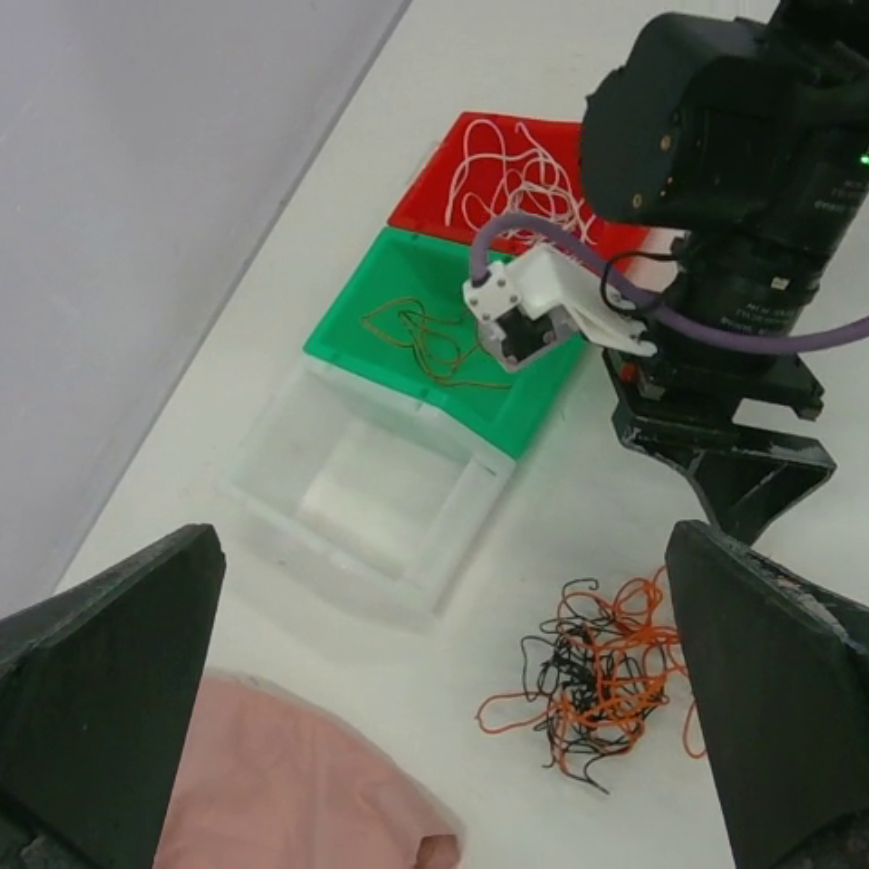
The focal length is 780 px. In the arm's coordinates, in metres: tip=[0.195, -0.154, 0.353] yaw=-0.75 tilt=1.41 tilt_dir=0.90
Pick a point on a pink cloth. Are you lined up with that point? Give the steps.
Pink cloth: pixel (294, 801)
Where the gripper would land if it went straight down: (726, 751)
Error right in the picture ≈ -0.269 m
Error up in the picture ≈ -0.015 m
Picture right, in the arm's axes = (cos(yaw), sin(yaw)) = (cos(-0.75), sin(-0.75)) = (0.732, -0.682)
Picture up, in the arm's axes = (-sin(yaw), cos(yaw)) = (0.682, 0.732)
Move = error right · picture right + error up · picture up = -0.269 · (0.732, -0.682) + (-0.015) · (0.682, 0.732) = (-0.207, 0.172) m
Goal = tip + move = (0.195, -0.154) + (-0.207, 0.172) = (-0.012, 0.018) m
Length of the move = √((-0.207)² + 0.172²) = 0.269 m
Lined up (within 0.02 m)? 0.269 ≥ 0.02, so no
